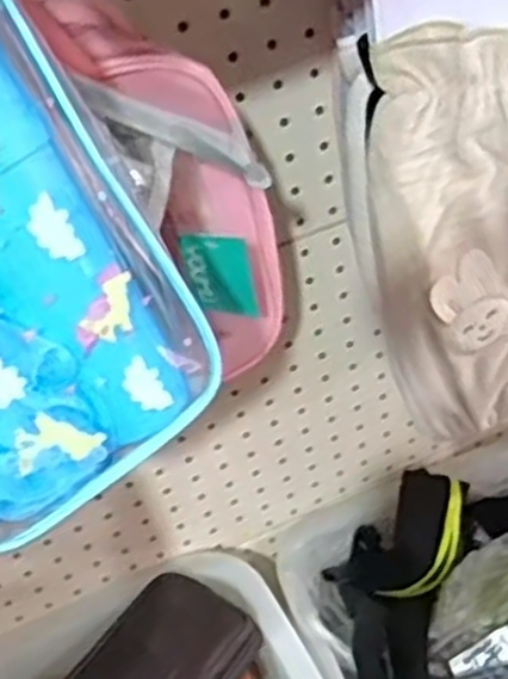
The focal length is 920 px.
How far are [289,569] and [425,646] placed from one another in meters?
0.138

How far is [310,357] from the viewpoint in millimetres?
714

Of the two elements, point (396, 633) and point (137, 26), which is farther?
point (396, 633)

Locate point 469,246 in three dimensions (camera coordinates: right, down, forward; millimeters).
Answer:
(125, -53, 535)

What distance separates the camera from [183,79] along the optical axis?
0.460 m

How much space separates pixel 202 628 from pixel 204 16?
0.445 m

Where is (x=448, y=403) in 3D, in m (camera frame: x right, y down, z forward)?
(0.125, 0.042, 0.583)

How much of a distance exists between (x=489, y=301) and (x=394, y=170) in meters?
0.107

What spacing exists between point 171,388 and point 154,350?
0.018 metres

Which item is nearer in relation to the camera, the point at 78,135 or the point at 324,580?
the point at 78,135

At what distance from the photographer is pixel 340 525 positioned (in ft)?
2.691

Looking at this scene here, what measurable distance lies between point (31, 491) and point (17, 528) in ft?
0.056

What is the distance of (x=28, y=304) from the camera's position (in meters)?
0.357

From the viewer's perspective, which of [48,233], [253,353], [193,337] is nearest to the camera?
[48,233]

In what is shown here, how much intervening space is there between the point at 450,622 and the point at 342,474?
0.164 m

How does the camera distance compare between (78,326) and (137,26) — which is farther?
(137,26)

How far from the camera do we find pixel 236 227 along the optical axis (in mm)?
516

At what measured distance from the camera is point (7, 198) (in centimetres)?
34.3

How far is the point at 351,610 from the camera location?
766mm

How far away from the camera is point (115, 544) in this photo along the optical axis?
757mm

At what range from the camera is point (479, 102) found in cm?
49.5

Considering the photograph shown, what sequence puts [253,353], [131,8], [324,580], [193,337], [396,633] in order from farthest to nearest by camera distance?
[324,580] → [396,633] → [253,353] → [131,8] → [193,337]

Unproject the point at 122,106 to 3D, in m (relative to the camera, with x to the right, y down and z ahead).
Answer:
(-0.056, -0.100, 0.427)
